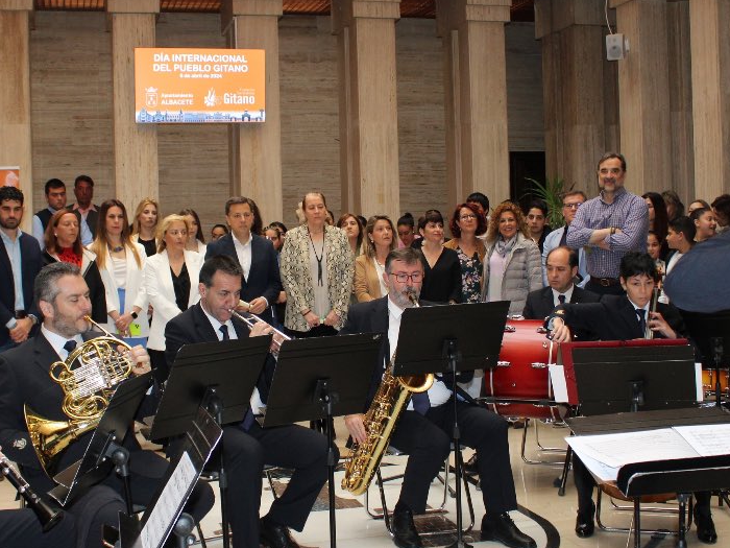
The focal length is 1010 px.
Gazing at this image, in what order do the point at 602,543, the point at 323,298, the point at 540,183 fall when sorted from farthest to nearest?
the point at 540,183
the point at 323,298
the point at 602,543

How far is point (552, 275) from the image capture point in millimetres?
6545

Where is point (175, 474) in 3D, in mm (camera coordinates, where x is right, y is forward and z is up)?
(-519, 2771, -549)

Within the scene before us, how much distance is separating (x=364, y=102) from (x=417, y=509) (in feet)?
27.4

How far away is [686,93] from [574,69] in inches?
72.9

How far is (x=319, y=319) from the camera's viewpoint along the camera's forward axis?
7540 mm

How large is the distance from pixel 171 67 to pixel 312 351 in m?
8.91

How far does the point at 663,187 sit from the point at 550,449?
19.7ft

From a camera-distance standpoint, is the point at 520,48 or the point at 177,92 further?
the point at 520,48

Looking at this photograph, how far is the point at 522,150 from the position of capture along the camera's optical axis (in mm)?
16271

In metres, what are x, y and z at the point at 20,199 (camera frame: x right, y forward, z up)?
(-2.39, 7.03, 0.51)

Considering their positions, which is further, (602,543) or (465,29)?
(465,29)

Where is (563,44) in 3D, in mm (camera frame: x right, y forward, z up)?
(2822, 14489, 3258)

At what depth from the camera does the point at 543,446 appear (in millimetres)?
7471

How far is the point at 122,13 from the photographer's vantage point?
1219 centimetres

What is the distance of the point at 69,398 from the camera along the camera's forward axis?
4051 mm

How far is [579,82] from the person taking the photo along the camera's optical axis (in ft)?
46.4

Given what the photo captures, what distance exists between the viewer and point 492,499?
521cm

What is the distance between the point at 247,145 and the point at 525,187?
5471 millimetres

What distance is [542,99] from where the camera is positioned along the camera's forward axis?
16.4m

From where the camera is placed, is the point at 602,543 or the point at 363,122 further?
the point at 363,122

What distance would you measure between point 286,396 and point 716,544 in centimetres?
247

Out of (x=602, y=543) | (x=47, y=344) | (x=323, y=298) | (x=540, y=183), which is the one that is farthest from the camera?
(x=540, y=183)
